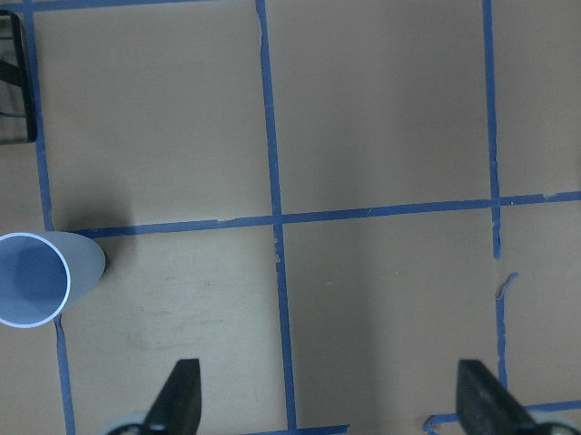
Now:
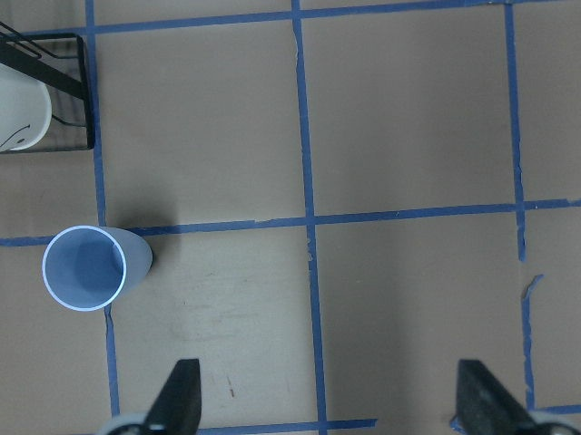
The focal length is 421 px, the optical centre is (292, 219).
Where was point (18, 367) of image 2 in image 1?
out of view
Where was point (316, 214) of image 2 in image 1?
[283, 212]
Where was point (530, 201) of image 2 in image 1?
[506, 197]
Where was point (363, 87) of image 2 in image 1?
[333, 75]
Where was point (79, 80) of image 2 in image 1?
[16, 64]
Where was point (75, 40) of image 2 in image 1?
[9, 18]
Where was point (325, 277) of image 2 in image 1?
[294, 279]
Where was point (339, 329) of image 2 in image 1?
[308, 333]
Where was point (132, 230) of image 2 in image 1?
[82, 232]
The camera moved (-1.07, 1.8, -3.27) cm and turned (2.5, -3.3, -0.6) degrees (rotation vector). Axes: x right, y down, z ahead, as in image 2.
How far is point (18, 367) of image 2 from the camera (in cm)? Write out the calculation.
In image 1: out of view, so can't triangulate
Depth by eye ≈ 49.2 cm
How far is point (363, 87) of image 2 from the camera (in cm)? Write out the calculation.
In image 1: (333, 75)
Lens distortion: small
Without the rotation = (333, 75) rotated by (-2.5, 3.3, 0.6) degrees = (358, 95)
Disparity in y = 95 - 87 = 8 px, too small to triangulate
Depth by eye ≈ 48.3 cm
